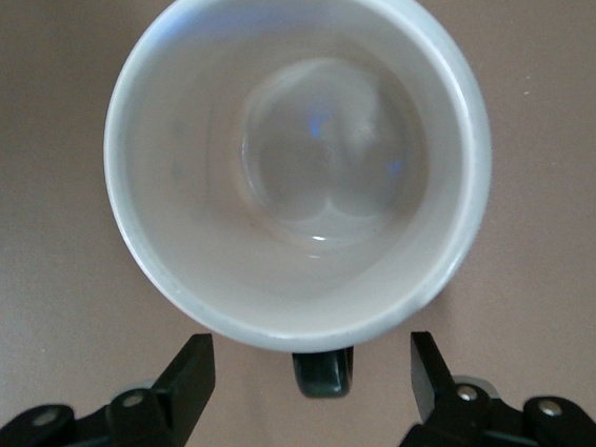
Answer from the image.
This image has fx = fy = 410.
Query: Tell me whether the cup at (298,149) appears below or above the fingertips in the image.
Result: In the image, the cup at (298,149) is above the fingertips.
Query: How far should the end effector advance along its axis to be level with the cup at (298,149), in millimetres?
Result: That'd be 28 mm.
